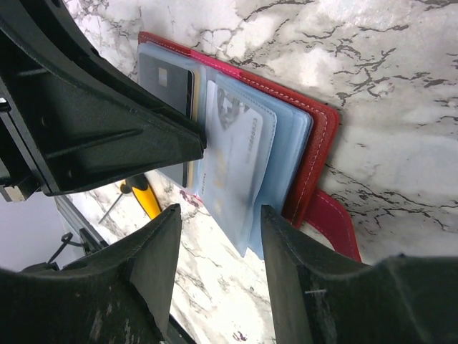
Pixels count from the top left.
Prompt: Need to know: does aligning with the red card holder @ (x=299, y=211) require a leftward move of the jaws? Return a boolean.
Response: False

